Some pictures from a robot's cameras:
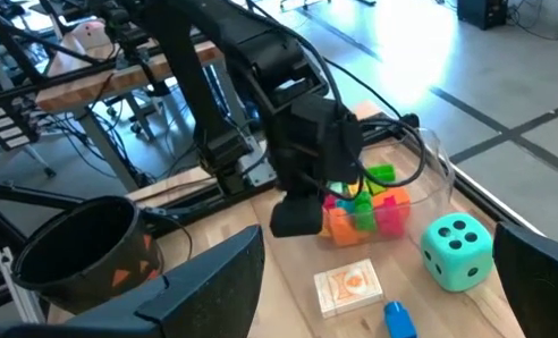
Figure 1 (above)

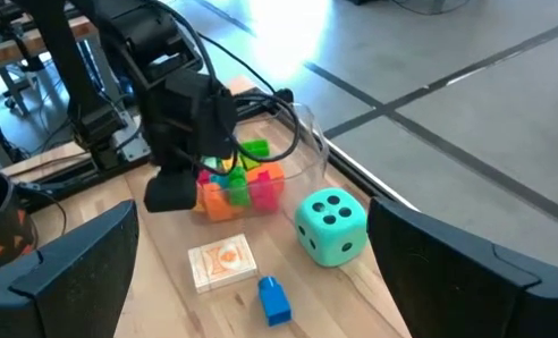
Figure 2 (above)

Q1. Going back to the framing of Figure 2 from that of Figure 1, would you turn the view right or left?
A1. right

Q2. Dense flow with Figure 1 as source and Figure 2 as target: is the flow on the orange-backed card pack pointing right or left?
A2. left

